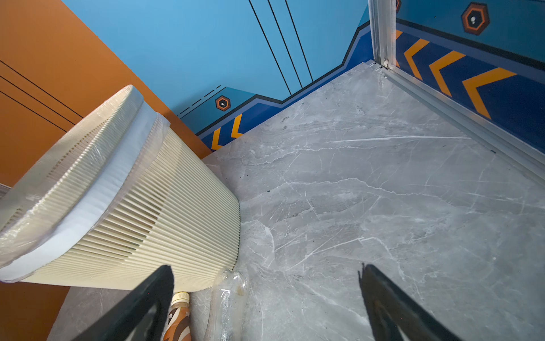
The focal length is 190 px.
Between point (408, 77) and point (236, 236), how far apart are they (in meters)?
0.56

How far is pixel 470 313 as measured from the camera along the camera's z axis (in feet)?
0.70

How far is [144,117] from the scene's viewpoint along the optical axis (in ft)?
0.88

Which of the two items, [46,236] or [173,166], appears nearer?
[46,236]

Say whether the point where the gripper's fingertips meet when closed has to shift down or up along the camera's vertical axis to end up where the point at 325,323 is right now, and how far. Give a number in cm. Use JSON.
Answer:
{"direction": "down", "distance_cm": 15.6}

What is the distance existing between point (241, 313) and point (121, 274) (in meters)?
0.20

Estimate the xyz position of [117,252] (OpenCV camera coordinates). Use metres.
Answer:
(-0.172, 0.095, 0.222)

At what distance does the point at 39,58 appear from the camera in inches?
16.72

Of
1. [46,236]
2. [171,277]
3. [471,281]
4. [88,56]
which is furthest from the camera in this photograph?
[88,56]

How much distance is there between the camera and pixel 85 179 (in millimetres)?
181

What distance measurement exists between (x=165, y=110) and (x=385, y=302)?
24.34 inches

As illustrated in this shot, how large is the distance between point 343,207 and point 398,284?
0.12 metres

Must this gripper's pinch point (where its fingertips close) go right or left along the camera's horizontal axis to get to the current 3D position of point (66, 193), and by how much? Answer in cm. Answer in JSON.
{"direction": "left", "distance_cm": 17.7}

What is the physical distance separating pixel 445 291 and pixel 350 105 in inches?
14.50

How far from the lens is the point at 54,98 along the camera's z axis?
48.2 centimetres

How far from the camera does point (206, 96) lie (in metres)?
0.55

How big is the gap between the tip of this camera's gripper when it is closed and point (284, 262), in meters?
0.27

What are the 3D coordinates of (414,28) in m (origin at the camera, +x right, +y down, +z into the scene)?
(0.325, -0.279, 0.417)

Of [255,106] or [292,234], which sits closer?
[292,234]

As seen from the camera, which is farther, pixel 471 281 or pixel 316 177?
pixel 316 177

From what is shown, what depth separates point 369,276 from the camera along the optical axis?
88 mm

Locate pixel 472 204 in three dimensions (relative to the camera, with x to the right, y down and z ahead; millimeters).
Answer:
(281, 50, 260)

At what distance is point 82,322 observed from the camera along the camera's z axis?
0.51 m

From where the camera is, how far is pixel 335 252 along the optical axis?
30.9 centimetres

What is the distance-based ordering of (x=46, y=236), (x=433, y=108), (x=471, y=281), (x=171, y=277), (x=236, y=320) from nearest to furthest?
(x=171, y=277) < (x=46, y=236) < (x=471, y=281) < (x=236, y=320) < (x=433, y=108)

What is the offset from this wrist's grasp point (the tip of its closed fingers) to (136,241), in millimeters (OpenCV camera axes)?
(-155, 36, 136)

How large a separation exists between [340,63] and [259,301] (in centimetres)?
58.5
